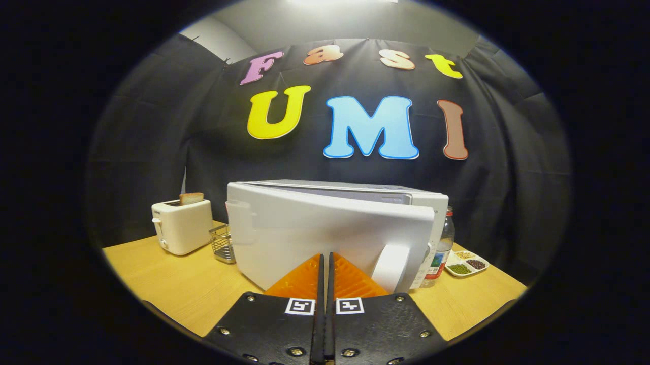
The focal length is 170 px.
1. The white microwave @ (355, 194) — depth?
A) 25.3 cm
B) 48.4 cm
A) 25.3 cm
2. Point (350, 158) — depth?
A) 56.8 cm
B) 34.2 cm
A) 56.8 cm
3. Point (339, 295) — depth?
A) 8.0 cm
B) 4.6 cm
A) 8.0 cm
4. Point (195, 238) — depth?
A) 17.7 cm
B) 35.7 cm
B) 35.7 cm
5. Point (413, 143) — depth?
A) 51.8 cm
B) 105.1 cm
A) 51.8 cm
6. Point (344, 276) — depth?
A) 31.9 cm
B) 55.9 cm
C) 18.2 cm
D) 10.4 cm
D) 10.4 cm
